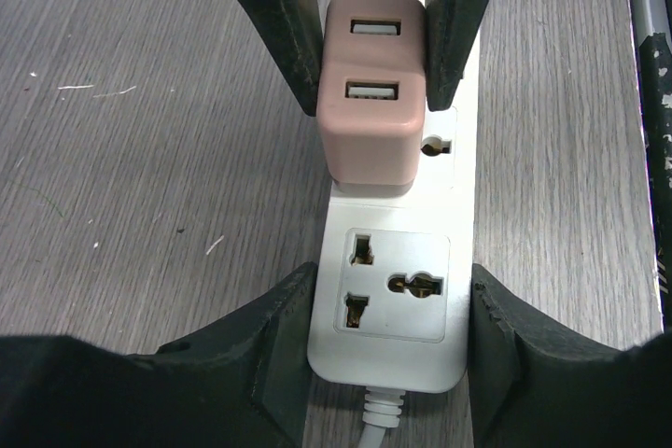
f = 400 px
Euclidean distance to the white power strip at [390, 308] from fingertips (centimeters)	3
